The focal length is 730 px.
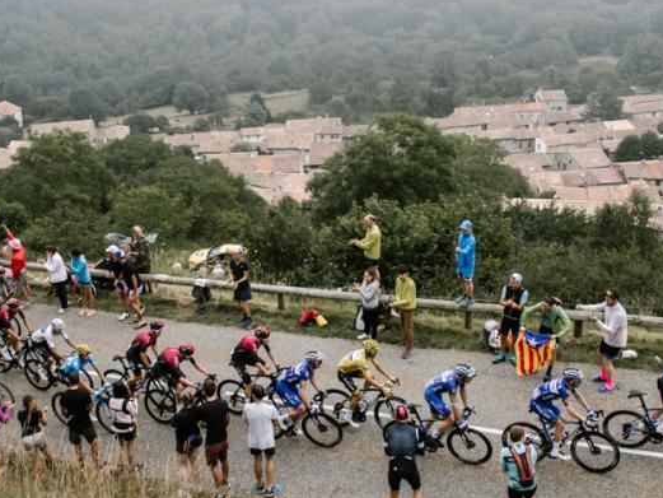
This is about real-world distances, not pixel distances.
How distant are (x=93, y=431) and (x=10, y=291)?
309 inches

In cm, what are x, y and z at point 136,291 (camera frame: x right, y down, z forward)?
(-404, 87, 1489)

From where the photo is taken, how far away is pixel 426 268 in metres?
17.0

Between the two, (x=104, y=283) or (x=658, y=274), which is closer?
(x=104, y=283)

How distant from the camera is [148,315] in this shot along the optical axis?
15.6 m

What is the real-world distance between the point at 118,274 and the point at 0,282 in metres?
2.96

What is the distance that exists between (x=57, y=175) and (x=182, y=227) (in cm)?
1190

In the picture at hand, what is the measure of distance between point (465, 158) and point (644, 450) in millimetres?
49565

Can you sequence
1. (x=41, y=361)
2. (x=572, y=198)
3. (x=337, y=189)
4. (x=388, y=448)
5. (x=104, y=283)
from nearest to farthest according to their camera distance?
(x=388, y=448)
(x=41, y=361)
(x=104, y=283)
(x=337, y=189)
(x=572, y=198)

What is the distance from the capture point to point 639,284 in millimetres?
17777

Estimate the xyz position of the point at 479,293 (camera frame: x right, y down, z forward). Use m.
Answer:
(3.16, 0.95, 16.15)

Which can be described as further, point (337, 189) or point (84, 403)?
point (337, 189)

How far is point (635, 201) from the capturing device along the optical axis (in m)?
34.5

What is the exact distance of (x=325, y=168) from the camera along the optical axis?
4241cm

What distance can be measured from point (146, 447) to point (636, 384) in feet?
24.7

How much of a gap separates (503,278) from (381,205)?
3689mm

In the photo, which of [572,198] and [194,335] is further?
[572,198]

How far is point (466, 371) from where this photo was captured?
9930mm

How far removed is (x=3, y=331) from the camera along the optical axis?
1319cm

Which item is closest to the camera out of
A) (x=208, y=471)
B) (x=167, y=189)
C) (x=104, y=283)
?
(x=208, y=471)

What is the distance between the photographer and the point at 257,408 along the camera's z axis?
9.49m

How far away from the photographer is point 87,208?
51.0 meters

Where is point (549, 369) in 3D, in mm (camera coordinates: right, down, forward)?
(3349, 1863, 11745)
